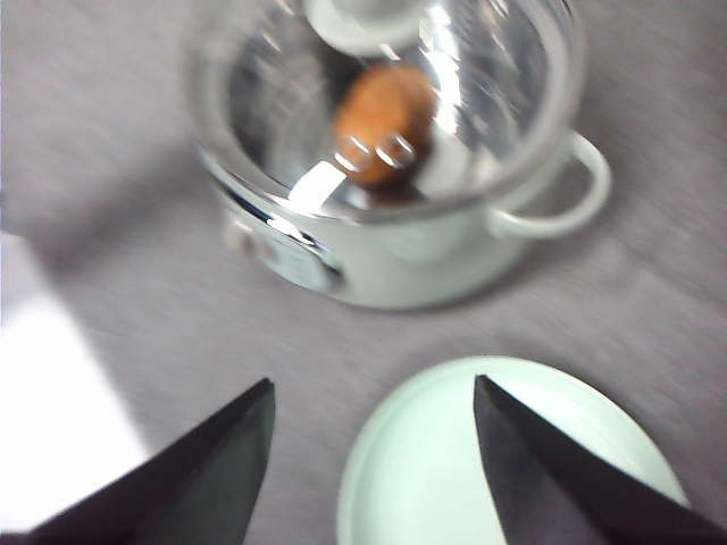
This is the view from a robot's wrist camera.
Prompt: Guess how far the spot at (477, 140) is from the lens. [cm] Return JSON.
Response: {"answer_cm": 40.0}

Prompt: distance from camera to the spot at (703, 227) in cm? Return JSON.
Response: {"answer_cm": 39.5}

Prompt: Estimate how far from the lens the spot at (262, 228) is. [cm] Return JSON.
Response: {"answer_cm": 31.0}

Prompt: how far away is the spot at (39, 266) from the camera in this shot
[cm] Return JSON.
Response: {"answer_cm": 44.1}

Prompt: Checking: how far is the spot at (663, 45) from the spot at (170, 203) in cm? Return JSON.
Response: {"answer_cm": 47.2}

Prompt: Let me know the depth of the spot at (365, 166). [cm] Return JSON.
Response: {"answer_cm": 35.2}

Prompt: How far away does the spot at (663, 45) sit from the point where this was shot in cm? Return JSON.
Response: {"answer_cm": 47.7}

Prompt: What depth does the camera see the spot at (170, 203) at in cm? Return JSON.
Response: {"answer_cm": 45.5}

